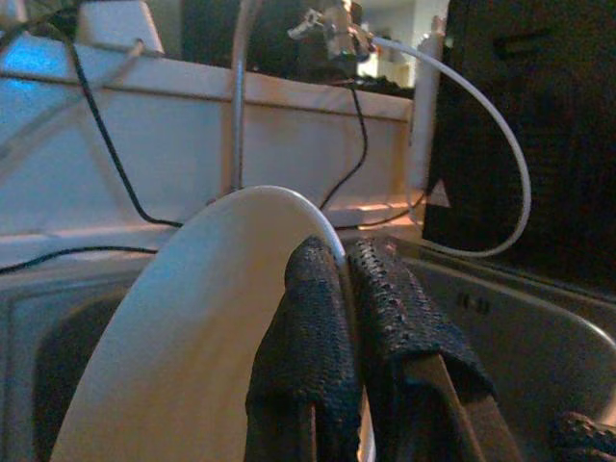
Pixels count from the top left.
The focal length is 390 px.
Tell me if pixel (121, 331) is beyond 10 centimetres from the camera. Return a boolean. true
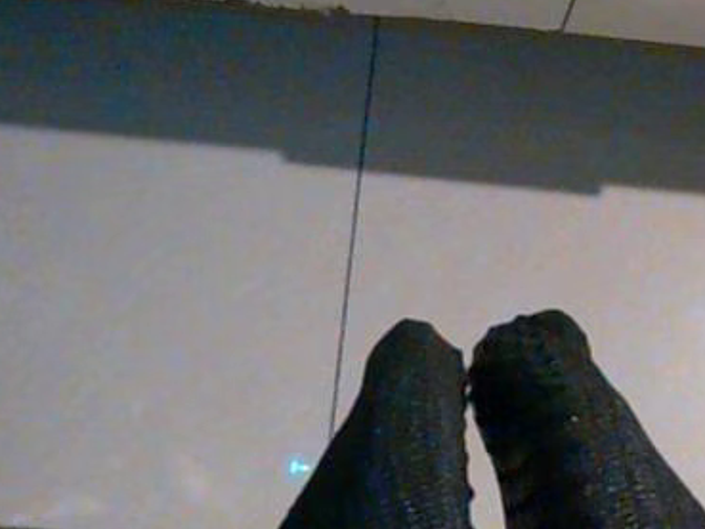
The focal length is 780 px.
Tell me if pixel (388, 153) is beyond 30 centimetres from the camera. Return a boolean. true
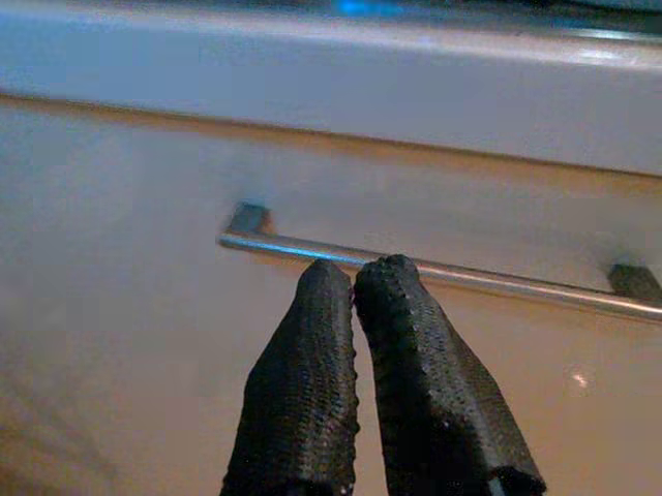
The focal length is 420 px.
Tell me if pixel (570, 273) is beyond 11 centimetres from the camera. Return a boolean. true
